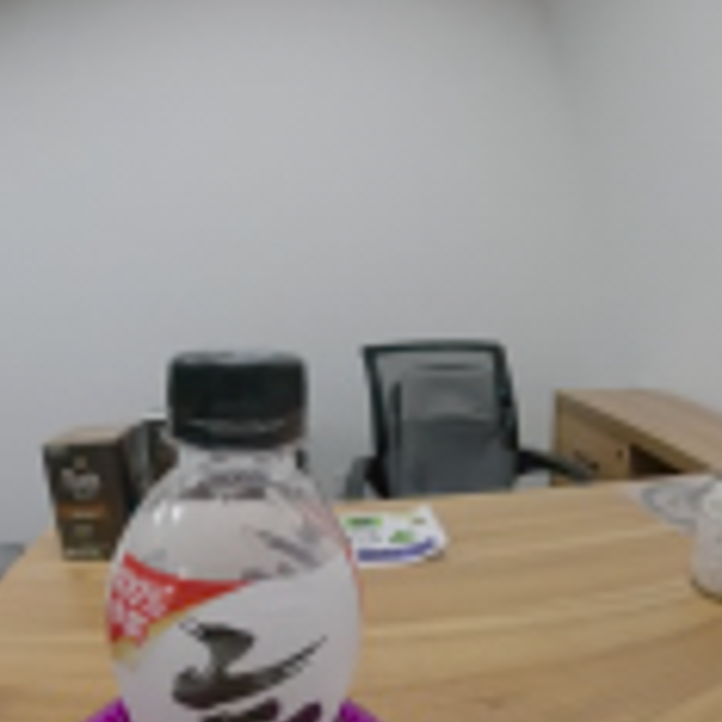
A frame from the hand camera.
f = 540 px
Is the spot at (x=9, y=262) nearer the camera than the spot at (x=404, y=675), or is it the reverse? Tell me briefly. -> That's the spot at (x=404, y=675).
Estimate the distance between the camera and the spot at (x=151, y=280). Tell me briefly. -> That's 1.67 metres.
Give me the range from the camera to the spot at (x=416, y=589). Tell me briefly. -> Roughly 0.50 metres.
